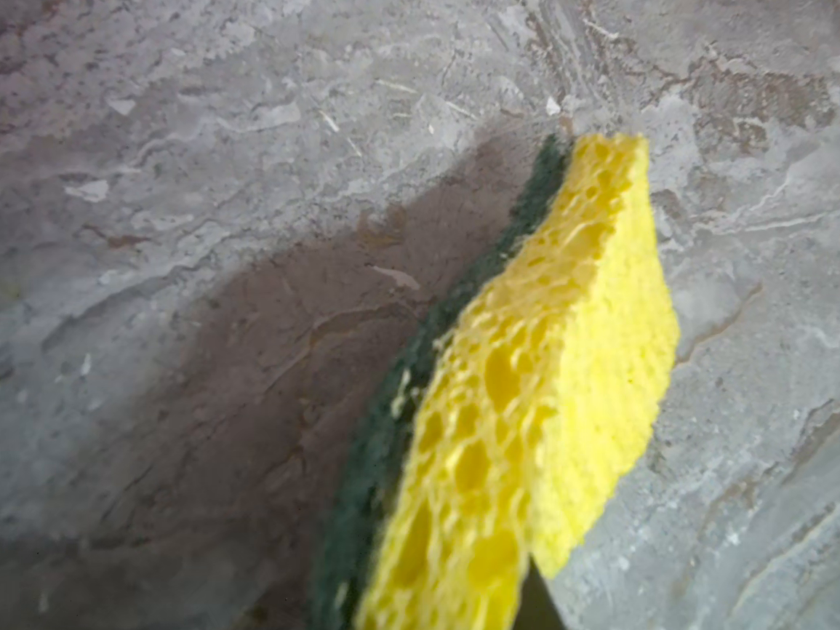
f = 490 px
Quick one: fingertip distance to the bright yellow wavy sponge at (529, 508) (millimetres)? 39 millimetres
